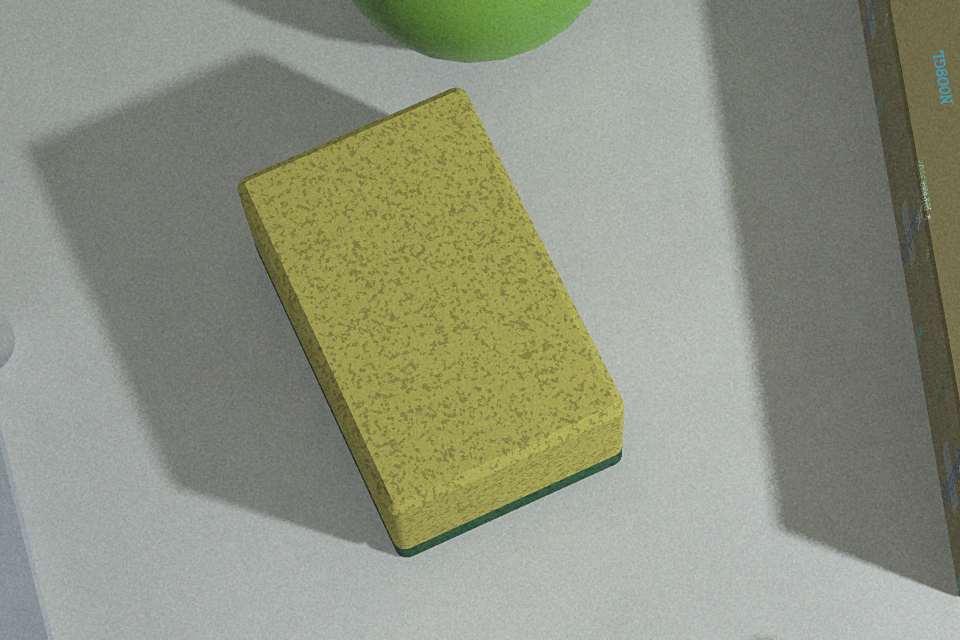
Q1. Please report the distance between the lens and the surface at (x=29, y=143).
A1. approximately 60.9cm

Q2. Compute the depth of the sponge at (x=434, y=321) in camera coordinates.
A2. approximately 55.0cm

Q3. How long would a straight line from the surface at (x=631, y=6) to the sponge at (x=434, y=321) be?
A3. approximately 11.0cm

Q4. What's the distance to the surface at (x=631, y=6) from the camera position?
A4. approximately 61.6cm

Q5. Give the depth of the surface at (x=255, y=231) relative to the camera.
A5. approximately 56.4cm

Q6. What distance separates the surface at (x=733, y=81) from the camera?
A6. approximately 60.8cm

